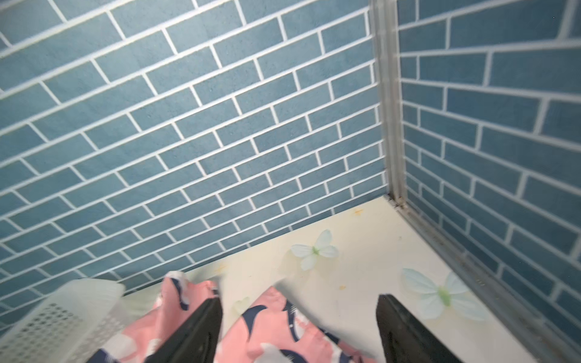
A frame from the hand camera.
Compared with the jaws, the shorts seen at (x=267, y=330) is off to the left.
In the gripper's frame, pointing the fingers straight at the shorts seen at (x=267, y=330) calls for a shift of 4 centimetres to the left and 26 centimetres down.
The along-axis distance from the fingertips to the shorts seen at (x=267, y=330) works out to 14 centimetres.
